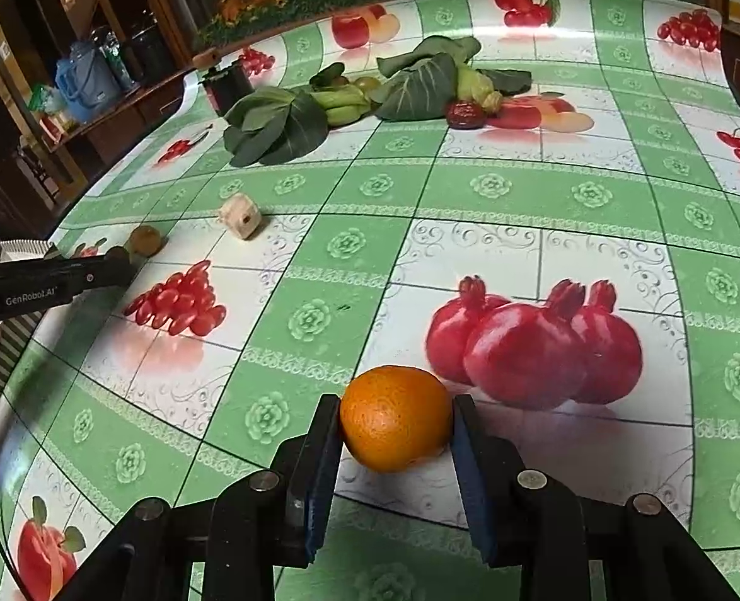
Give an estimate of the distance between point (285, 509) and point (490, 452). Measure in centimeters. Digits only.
5.0

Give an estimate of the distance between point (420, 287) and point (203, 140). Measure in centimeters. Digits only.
35.8

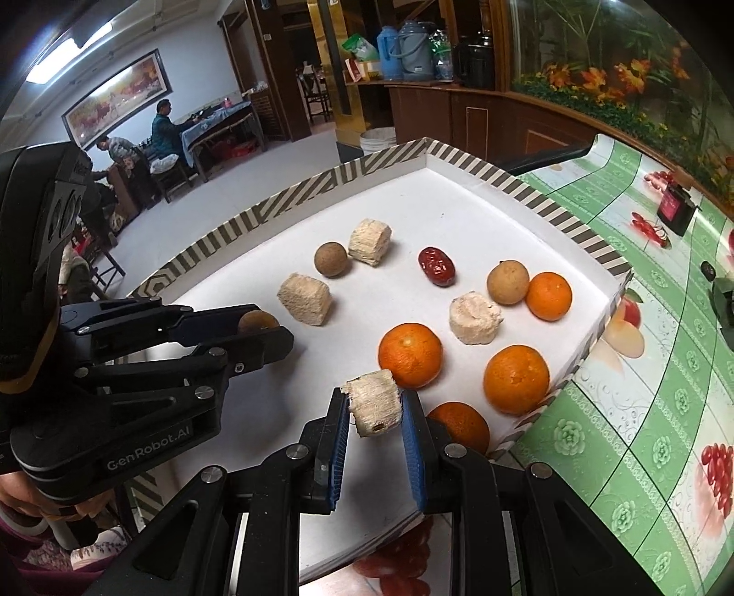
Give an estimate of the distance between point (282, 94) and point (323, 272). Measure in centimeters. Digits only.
364.4

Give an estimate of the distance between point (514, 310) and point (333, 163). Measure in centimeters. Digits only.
250.7

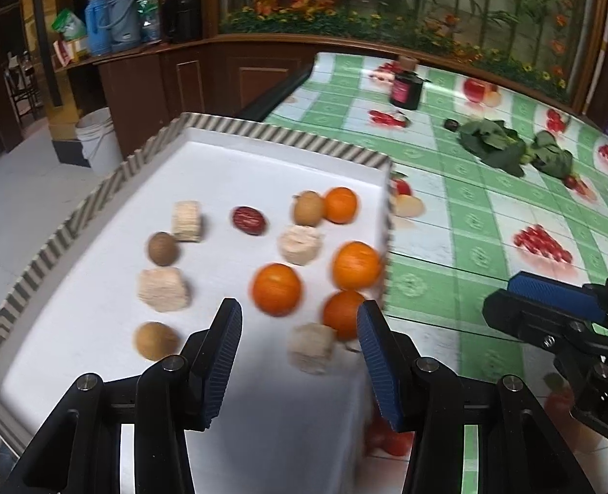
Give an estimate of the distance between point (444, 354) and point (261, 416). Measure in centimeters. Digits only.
12.3

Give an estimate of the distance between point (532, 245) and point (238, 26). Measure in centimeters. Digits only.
138.0

